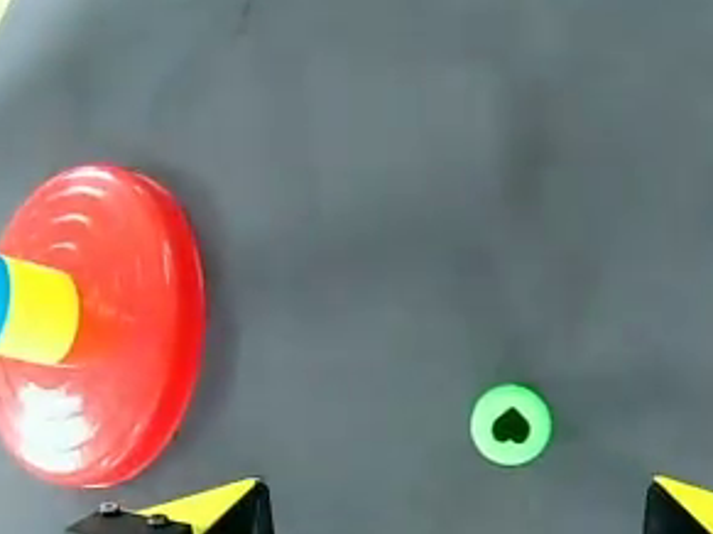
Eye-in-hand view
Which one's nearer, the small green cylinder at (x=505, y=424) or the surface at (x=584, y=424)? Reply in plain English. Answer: That would be the small green cylinder at (x=505, y=424).
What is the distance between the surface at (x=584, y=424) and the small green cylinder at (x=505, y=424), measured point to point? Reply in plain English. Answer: About 5.2cm, straight-line.
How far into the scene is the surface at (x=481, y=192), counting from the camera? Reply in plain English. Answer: 21.7cm.
